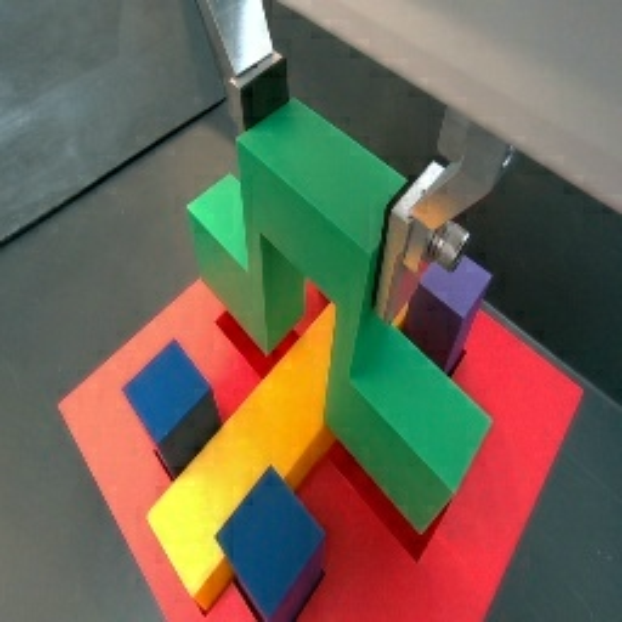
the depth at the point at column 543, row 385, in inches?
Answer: 9.1 in
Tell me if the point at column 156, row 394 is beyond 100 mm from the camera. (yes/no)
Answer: yes
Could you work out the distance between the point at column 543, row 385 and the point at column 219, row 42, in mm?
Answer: 229 mm
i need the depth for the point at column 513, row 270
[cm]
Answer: 30.5 cm
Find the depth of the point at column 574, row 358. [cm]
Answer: 29.5 cm
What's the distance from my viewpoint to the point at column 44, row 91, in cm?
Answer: 39.1 cm
